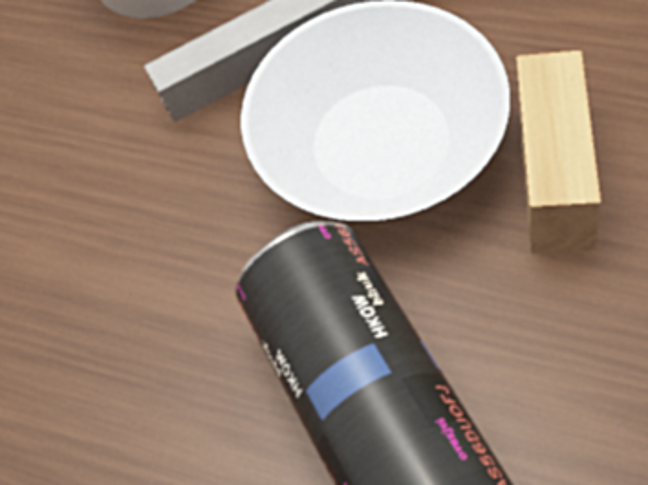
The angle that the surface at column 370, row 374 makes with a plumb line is 86°.
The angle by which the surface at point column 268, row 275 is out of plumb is 62°.
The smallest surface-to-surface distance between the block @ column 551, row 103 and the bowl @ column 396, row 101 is 0.4 cm.
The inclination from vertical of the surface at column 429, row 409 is 59°.
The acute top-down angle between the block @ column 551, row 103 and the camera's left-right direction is 88°.
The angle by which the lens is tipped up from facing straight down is 30°.
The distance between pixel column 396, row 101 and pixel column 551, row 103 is 8.2 cm.
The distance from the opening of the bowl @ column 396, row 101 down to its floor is 2.8 cm.
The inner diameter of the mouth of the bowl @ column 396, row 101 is 10.8 cm.
